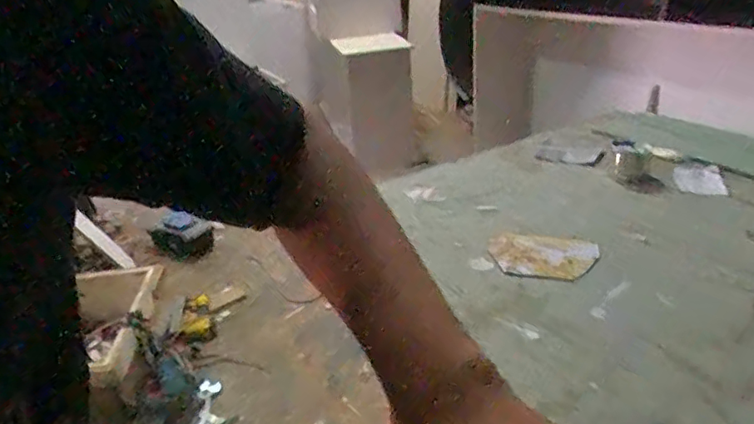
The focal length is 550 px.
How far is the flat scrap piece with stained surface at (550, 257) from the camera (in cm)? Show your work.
Edge pixels: (487, 250), (597, 260)
Real size ≈ 16.2 cm
Size in the image = √((597 - 487)² + (260 - 250)²) = 110 px
Distance = focal length · real size / size in the image = 550 · 16.2 / 110 = 81.0 cm
